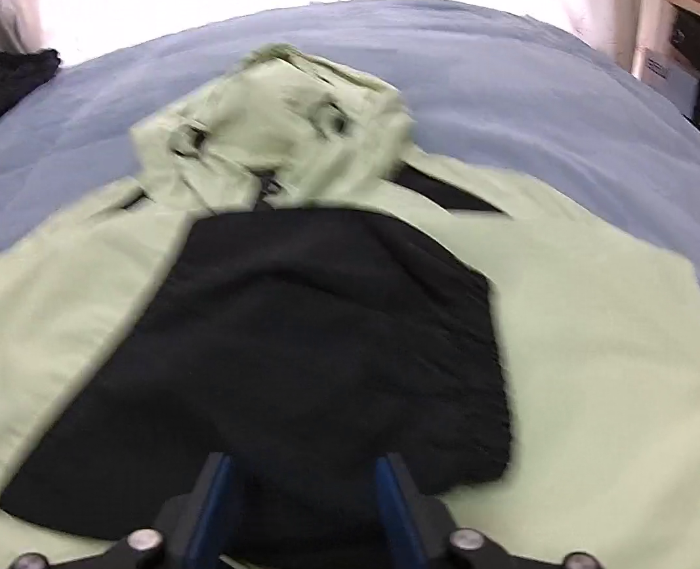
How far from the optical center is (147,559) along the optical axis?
0.181 ft

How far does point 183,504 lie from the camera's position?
0.250 ft

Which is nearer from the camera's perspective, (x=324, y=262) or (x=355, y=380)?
(x=355, y=380)

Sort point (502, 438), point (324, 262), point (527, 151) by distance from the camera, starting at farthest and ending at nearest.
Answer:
point (527, 151), point (324, 262), point (502, 438)

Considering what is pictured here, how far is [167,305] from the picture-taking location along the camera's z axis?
189mm

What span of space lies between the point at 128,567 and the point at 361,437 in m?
0.103

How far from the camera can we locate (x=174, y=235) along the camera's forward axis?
0.743 feet

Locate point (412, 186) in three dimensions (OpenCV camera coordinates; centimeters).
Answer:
(4.1, -6.4, 25.5)

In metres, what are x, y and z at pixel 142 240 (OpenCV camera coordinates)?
(-0.126, -0.031, 0.225)

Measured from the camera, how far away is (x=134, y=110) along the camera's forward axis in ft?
1.377

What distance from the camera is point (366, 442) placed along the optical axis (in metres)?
0.143

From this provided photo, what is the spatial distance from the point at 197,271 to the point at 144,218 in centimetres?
7.3

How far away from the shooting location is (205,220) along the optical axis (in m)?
0.229

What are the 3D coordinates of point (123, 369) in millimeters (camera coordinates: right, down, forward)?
(-103, 36, 159)

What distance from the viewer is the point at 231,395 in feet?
0.506

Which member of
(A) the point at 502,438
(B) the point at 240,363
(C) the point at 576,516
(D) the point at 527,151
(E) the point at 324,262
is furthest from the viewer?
(D) the point at 527,151

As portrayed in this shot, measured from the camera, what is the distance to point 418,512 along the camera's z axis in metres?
0.079

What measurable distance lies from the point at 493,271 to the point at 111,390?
0.651ft

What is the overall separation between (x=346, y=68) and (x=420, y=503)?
0.418 m

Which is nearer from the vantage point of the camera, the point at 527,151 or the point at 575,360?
the point at 575,360

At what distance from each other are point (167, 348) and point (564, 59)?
0.688 m

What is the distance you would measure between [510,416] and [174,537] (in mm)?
133

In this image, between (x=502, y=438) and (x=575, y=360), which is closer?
(x=502, y=438)
